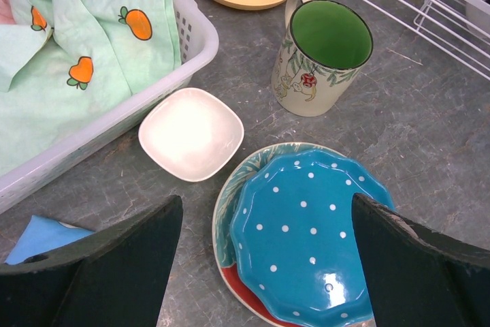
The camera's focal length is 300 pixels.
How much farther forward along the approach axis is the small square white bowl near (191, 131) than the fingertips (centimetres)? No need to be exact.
18 cm

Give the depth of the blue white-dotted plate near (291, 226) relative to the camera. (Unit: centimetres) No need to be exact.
34 cm

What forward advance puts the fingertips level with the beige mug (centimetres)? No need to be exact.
29 cm

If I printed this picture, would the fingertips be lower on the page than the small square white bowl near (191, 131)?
yes

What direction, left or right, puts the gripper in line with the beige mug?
right

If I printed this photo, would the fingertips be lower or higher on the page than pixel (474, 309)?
higher

